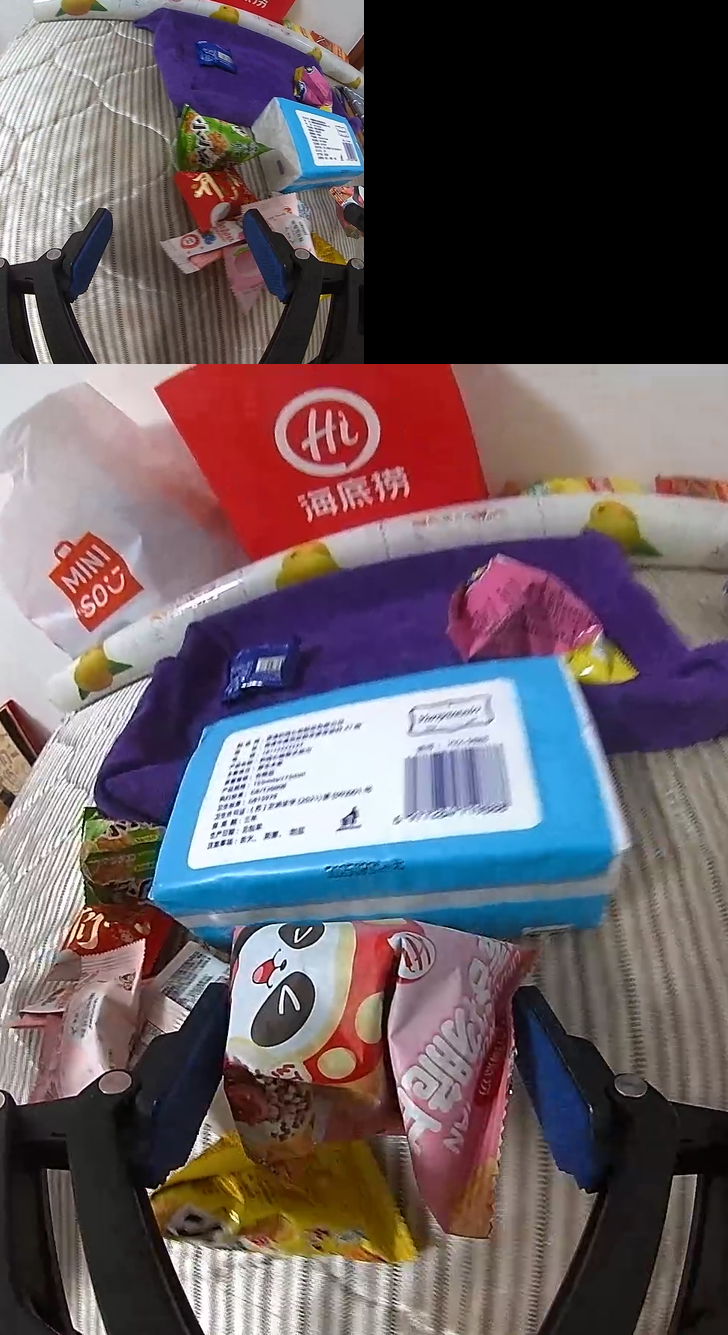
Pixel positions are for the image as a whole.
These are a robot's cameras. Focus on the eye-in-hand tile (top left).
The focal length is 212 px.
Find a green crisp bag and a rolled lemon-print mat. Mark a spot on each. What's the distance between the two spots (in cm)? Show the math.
Green crisp bag: at (209, 141), depth ≈ 16.5 cm
Rolled lemon-print mat: at (98, 4), depth ≈ 24.6 cm
Gap across the image ≈ 26.7 cm
Depth gap = 24.6 − 16.5 = 8.1 cm
Distance = √(gap across the image² + depth gap²) = √(26.7² + 8.1²) = 27.9 cm
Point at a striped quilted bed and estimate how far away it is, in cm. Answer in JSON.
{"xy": [50, 130], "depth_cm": 17.6}
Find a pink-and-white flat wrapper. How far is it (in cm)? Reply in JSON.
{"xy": [198, 244], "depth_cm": 13.6}
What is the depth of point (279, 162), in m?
0.19
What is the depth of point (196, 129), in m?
0.17
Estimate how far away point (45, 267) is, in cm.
5.9
